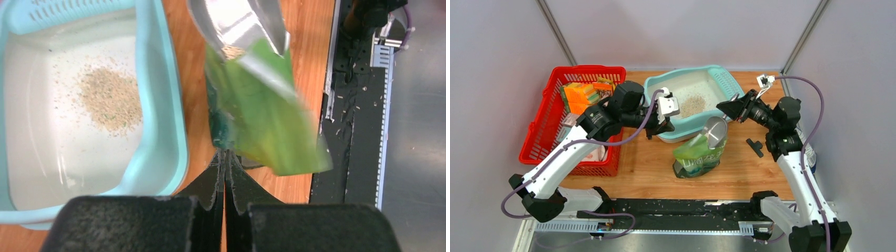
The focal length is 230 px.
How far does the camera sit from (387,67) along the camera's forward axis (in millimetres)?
466

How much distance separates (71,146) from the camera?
1.596 ft

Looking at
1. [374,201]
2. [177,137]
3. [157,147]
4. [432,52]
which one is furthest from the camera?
[432,52]

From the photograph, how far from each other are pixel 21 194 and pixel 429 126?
767 millimetres

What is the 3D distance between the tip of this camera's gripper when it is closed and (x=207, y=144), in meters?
0.321

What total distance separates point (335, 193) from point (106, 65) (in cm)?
55.6

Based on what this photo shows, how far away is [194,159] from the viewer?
466mm

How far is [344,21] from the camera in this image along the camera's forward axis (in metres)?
0.475

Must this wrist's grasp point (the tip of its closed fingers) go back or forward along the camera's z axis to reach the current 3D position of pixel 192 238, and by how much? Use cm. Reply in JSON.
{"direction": "back", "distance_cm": 11.8}

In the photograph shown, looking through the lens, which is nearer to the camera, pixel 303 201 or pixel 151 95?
pixel 151 95

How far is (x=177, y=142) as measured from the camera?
1.204 ft

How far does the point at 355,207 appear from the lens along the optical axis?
3.3 centimetres

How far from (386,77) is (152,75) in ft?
1.499

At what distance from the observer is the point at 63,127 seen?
19.50 inches

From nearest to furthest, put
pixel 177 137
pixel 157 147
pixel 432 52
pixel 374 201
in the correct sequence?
pixel 157 147 → pixel 177 137 → pixel 374 201 → pixel 432 52

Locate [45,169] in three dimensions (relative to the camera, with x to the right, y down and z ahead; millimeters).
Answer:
(-370, 84, 456)

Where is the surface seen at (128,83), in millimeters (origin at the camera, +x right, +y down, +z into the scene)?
(-217, -98, 500)

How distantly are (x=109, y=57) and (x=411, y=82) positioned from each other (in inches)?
25.65

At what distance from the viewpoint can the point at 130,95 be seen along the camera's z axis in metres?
0.493

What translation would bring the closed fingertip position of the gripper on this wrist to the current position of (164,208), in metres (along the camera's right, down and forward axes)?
(-0.007, -0.006, -0.117)

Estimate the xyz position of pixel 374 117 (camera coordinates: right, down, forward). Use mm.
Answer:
(294, -22, 449)

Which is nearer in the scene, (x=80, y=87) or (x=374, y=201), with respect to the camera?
(x=374, y=201)

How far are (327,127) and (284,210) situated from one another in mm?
465

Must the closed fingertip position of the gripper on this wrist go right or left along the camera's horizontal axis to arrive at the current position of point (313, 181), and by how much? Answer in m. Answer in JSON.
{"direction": "right", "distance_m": 0.170}

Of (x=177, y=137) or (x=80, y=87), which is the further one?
(x=80, y=87)

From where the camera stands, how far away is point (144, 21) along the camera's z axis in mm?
376

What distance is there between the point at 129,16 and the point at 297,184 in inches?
20.48
